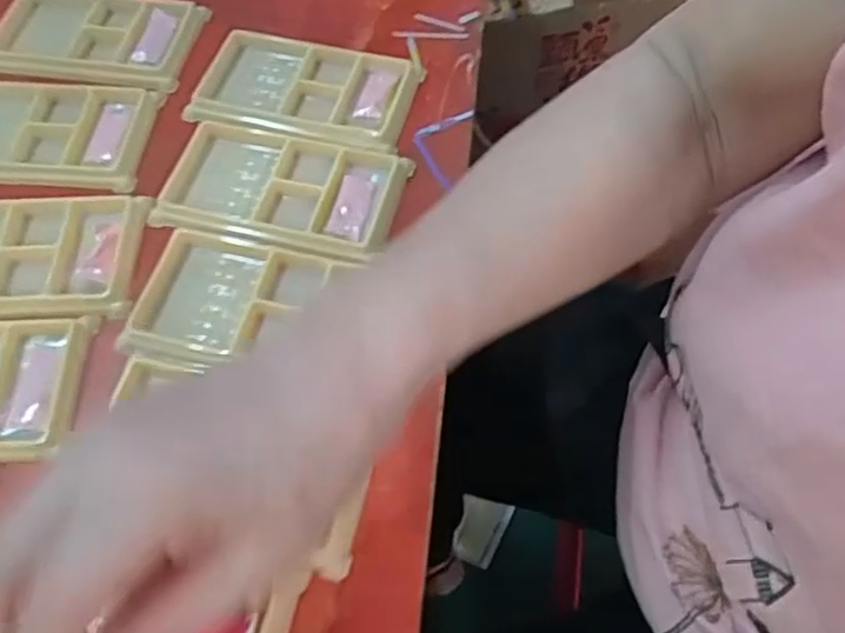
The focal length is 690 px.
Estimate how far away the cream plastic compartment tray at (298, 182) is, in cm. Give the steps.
Endpoints: (172, 171), (396, 208)
Actual size ≈ 13.4 cm
Apparent size = √((396 − 172)² + (208 − 171)²) = 227 px
Depth = focal length × actual size / apparent size = 690 × 13.4 / 227 = 40.7 cm
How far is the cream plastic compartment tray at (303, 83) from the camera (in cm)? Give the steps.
Endpoints: (204, 74), (411, 105)
Actual size ≈ 13.5 cm
Apparent size = √((411 − 204)² + (105 − 74)²) = 209 px
Depth = focal length × actual size / apparent size = 690 × 13.5 / 209 = 44.6 cm
